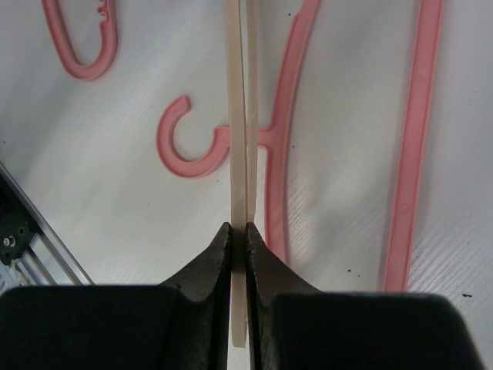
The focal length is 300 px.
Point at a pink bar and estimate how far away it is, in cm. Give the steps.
Position in the image: (425, 63)
Edge pixels: (402, 144), (423, 146)
Size in the image = √((423 - 402)² + (146 - 144)²) = 21 px
True size ≈ 1.4 cm
Depth = focal length × true size / size in the image = 300 × 1.4 / 21 = 20.0 cm
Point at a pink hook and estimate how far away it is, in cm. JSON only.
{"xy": [89, 72], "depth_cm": 32.7}
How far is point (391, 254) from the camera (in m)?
0.22
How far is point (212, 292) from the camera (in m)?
0.07
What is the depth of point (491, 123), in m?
0.20
